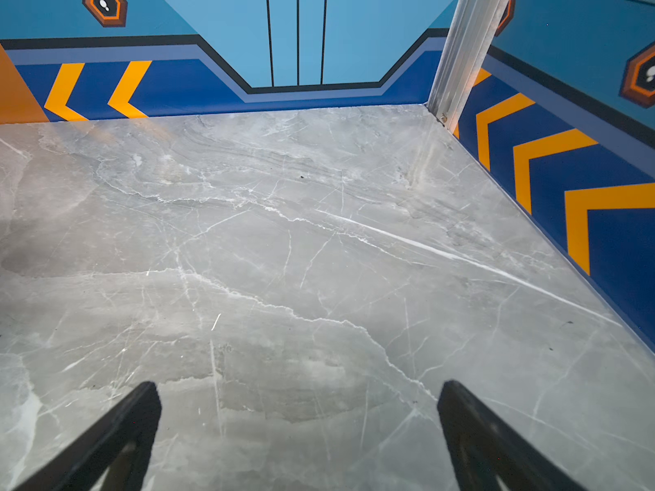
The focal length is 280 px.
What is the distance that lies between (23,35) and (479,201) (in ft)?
1.808

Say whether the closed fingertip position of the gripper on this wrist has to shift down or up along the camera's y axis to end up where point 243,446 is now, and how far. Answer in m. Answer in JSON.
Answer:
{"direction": "down", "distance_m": 0.047}

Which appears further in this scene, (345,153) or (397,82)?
(397,82)

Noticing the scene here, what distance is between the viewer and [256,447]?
14.1 cm

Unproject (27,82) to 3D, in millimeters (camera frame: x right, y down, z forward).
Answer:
(-392, -199, 327)

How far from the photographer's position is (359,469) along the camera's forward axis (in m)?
0.140

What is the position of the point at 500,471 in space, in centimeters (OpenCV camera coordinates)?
(4.2, 5.2, 7.2)

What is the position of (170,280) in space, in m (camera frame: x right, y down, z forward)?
(-0.117, 0.024, 0.196)

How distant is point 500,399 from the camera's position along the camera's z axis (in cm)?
16.8

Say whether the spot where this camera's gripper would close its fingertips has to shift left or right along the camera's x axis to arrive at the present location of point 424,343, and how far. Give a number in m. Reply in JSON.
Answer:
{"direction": "right", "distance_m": 0.069}

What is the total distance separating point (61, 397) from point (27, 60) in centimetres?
41.0

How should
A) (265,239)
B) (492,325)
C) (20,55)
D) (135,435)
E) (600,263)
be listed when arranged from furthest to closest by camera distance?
(20,55)
(600,263)
(265,239)
(492,325)
(135,435)

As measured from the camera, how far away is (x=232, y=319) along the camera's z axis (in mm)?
182

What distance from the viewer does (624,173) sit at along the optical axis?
0.251 metres

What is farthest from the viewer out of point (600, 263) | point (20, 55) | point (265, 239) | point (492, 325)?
point (20, 55)

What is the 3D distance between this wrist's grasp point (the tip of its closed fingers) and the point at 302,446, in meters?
0.068

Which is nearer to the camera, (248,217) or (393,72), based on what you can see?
(248,217)

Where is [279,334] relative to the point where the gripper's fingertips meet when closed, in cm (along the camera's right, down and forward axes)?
(-2.5, 0.5, 8.4)

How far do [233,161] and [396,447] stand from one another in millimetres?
279

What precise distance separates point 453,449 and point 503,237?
0.210 m

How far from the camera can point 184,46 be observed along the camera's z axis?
0.339 meters

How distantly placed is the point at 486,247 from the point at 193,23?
0.404 meters

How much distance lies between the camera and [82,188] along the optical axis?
0.836 feet

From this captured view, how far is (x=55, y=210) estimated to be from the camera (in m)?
0.234

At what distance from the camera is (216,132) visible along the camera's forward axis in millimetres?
340

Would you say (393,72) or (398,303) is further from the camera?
(393,72)

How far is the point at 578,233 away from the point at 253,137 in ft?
1.180
